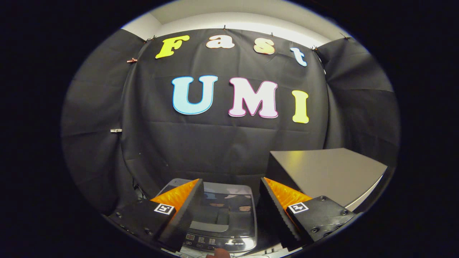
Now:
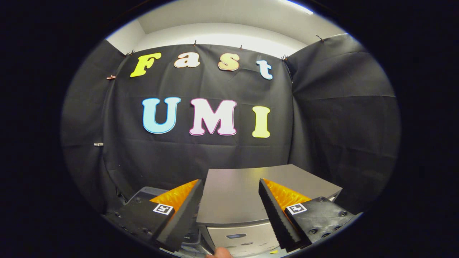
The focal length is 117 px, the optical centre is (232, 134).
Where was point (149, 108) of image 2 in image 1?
[181, 87]
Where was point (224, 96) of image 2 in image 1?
[264, 78]
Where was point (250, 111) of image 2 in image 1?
[289, 95]
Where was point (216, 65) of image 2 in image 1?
[251, 48]
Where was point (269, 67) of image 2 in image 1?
[302, 55]
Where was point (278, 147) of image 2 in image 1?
[316, 133]
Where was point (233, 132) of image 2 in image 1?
[275, 114]
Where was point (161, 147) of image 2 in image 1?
[195, 130]
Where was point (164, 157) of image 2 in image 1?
[197, 141]
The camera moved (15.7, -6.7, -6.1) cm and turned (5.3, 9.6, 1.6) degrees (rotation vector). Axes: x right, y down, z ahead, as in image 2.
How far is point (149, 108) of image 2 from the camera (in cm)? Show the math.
Same point in image 1: (181, 87)
Lens distortion: too large to triangulate
Depth ≈ 71.7 cm
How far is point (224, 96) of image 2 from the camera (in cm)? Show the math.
Same point in image 1: (264, 78)
Lens distortion: too large to triangulate
Depth ≈ 88.6 cm
